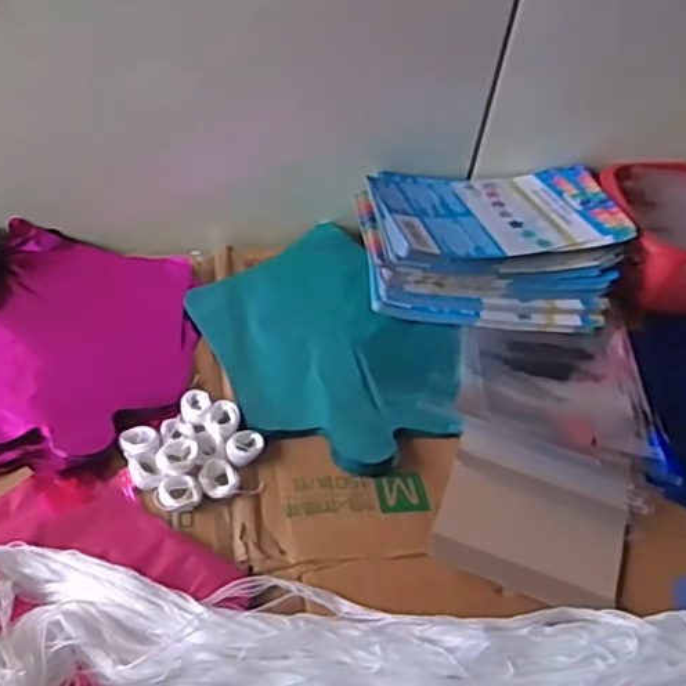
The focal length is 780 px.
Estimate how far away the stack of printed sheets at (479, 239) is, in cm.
65.5
